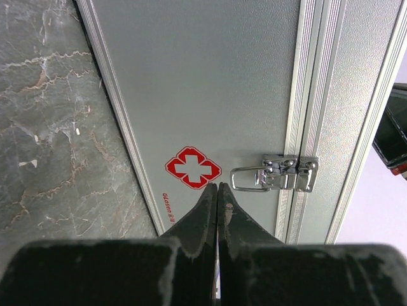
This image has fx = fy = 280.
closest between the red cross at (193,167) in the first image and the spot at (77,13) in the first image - the spot at (77,13) in the first image
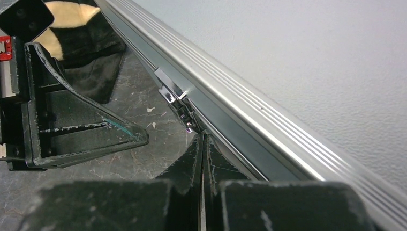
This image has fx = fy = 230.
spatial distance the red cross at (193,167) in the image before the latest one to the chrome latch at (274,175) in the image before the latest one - 5.7 cm
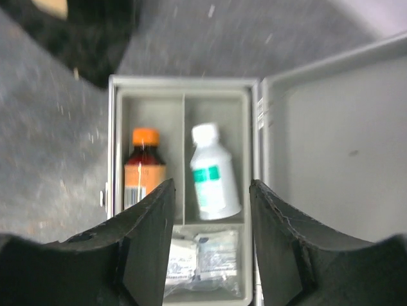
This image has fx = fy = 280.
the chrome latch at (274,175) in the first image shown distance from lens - 17.9 cm
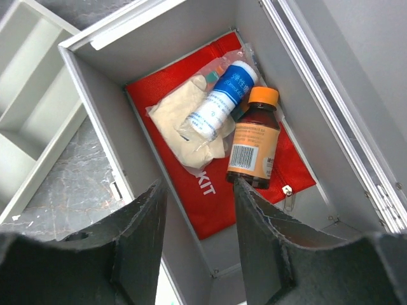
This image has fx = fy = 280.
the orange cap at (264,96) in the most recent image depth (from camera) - 26.7 cm
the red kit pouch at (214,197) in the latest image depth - 29.8 cm
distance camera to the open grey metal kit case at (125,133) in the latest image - 25.3 cm
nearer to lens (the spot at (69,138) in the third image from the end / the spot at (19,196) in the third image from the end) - the spot at (69,138) in the third image from the end
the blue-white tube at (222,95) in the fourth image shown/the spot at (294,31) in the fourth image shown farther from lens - the blue-white tube at (222,95) in the fourth image shown
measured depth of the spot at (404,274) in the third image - 3.2 cm
